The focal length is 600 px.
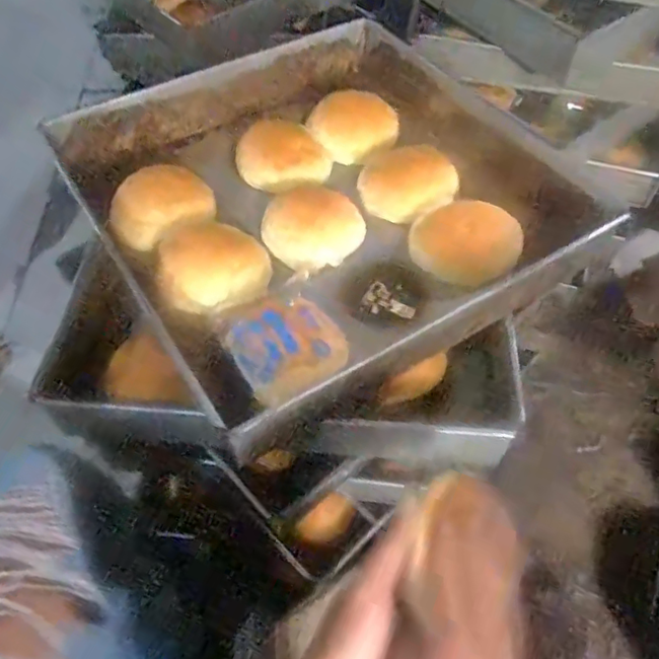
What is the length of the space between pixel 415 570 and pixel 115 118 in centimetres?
54.2

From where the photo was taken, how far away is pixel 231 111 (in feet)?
2.278

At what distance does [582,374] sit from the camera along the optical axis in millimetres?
1079

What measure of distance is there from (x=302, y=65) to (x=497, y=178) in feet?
0.886

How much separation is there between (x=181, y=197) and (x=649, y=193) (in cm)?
67.6

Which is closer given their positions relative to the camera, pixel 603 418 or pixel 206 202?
pixel 206 202

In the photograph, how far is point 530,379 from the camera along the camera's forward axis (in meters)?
1.078

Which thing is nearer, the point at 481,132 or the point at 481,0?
the point at 481,132

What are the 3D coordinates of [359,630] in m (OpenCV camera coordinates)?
(0.015, 0.152, 0.302)

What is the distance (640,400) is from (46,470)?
0.939 metres

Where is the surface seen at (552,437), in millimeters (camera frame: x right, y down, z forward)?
(375, 182, 1002)

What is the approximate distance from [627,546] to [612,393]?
0.270 meters

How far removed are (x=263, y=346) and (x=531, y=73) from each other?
0.631 metres

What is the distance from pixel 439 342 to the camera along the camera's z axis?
0.485 m

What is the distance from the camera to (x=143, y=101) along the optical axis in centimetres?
63.6

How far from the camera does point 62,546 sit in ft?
1.391

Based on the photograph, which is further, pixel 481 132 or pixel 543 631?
pixel 543 631

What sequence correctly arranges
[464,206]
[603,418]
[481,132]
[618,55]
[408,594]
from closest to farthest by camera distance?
[408,594] < [464,206] < [481,132] < [618,55] < [603,418]

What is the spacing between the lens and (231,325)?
0.510 metres

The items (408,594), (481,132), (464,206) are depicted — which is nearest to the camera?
(408,594)

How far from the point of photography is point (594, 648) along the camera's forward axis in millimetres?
800

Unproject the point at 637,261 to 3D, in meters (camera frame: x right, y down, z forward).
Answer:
(0.654, -0.145, 1.265)
